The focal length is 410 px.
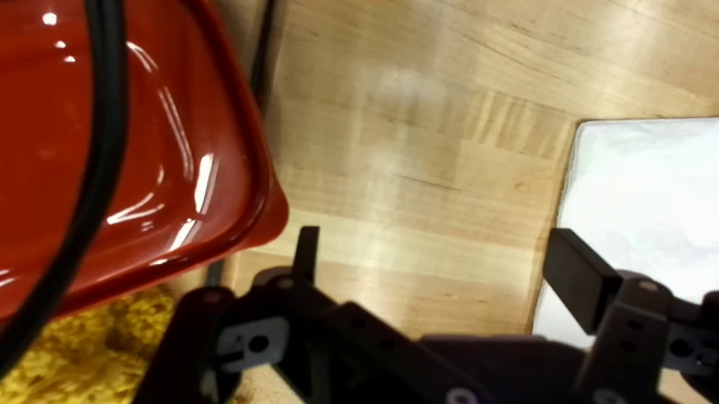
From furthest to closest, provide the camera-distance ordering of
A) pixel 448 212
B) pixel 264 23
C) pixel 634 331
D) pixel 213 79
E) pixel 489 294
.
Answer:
pixel 489 294 > pixel 448 212 > pixel 264 23 > pixel 213 79 > pixel 634 331

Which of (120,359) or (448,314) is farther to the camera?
(448,314)

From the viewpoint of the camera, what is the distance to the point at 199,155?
0.15 metres

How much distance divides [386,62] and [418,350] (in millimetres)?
135

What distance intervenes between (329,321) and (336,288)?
135mm

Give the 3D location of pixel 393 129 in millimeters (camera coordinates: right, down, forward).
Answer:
(16, -34, 194)

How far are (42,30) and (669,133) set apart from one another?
28.9cm

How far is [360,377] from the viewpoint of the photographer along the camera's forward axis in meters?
0.08

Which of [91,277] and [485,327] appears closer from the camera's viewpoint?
[91,277]

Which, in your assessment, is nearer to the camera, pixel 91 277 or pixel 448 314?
pixel 91 277

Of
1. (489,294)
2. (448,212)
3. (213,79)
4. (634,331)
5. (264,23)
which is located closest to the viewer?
(634,331)

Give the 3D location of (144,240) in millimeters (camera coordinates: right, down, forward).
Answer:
(-81, 15, 154)

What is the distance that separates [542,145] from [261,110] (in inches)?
5.59

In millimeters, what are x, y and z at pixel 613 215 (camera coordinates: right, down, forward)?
(147, 8, 239)

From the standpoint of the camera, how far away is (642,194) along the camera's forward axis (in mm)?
237

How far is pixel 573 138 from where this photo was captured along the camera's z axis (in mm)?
215

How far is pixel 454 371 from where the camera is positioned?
0.246ft

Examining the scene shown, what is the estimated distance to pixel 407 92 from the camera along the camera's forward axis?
18.8 centimetres

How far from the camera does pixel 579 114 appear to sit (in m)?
0.21

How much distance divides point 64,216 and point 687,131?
298 mm

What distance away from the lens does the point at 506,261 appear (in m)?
0.24

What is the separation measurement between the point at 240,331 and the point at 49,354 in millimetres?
108

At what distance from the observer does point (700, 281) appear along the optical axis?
0.28 m
